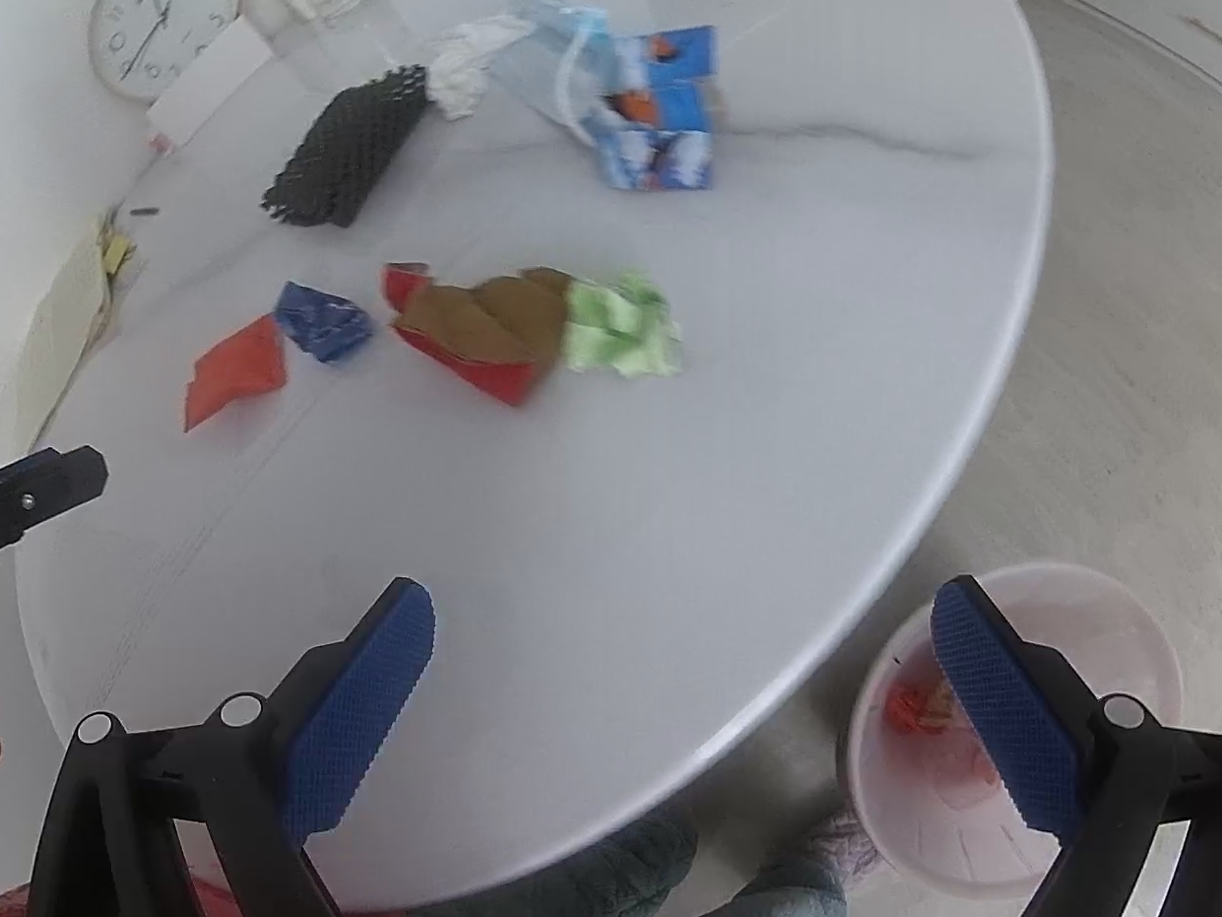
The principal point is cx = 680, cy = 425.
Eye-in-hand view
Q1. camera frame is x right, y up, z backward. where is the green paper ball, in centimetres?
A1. (-2.0, 3.2, -21.6)

